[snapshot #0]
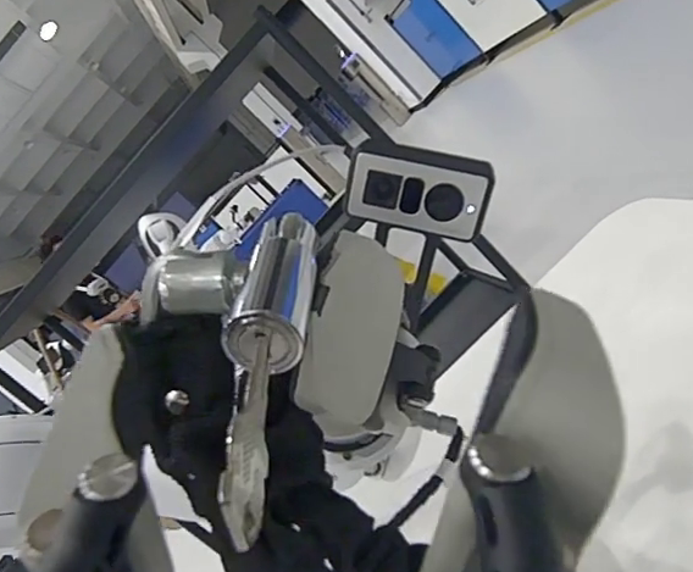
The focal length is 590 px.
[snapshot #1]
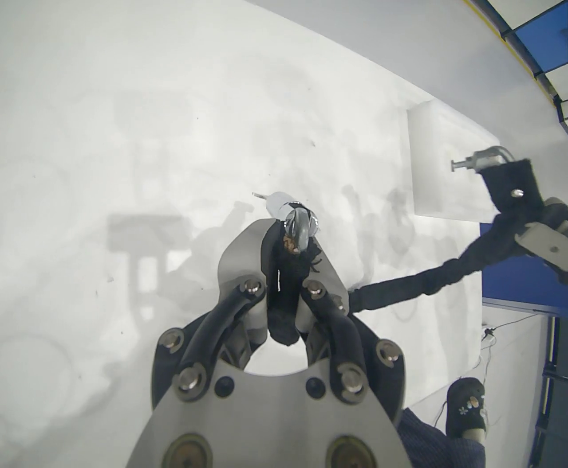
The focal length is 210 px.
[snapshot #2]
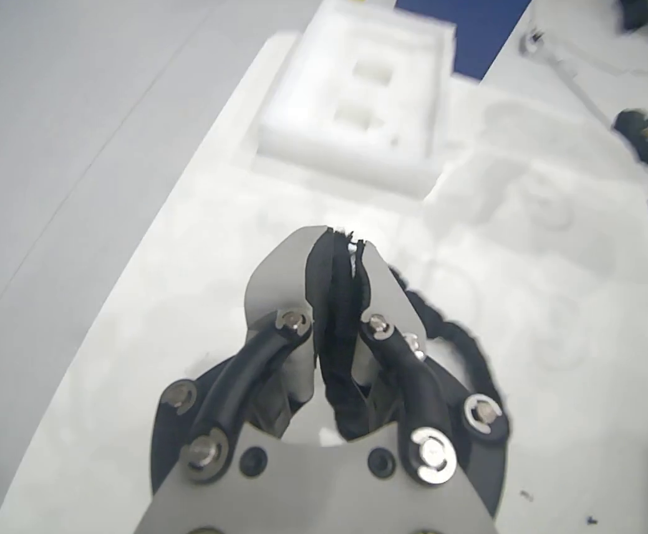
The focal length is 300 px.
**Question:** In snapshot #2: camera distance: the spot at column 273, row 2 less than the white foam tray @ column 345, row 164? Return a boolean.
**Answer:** false

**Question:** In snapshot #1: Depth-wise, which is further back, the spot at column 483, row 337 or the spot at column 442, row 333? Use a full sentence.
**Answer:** Of the spot at column 483, row 337 and the spot at column 442, row 333, the one sitting further away is the spot at column 483, row 337.

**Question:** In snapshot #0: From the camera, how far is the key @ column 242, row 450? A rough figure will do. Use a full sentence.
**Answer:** In camera coordinates, the key @ column 242, row 450 has a depth of 0.13 meters.

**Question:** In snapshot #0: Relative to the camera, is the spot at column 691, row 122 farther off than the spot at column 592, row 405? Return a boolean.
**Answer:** true

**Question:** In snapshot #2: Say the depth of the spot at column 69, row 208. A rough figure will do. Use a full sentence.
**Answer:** The camera depth at the spot at column 69, row 208 is 1.01 meters.

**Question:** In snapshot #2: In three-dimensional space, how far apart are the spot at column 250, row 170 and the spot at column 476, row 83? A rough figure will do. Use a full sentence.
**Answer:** From the spot at column 250, row 170 to the spot at column 476, row 83 it is 0.38 meters.

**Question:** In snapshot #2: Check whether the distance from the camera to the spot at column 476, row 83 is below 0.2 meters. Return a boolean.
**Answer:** false

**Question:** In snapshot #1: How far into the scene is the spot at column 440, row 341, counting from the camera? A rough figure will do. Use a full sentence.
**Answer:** As far as I can tell, the spot at column 440, row 341 is 0.39 meters from the camera.

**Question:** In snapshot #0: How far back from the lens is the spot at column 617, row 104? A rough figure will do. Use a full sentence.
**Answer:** The spot at column 617, row 104 lies at roughly 2.90 meters from the camera.

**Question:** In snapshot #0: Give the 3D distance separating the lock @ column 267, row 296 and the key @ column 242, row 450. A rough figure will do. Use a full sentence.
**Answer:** The distance from the lock @ column 267, row 296 to the key @ column 242, row 450 is 0.04 meters.

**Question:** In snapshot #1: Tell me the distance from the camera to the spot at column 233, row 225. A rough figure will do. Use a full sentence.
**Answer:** The distance from the camera to the spot at column 233, row 225 is 0.23 meters.

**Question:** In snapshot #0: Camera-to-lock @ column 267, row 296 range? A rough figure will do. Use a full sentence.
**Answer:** The z-distance from the camera to the lock @ column 267, row 296 is 0.13 meters.

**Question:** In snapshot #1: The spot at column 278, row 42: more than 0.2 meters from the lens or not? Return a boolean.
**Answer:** true

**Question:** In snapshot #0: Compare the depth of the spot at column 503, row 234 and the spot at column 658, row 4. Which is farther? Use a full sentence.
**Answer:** Given the spot at column 503, row 234 and the spot at column 658, row 4, the farther one from the lens is the spot at column 658, row 4.

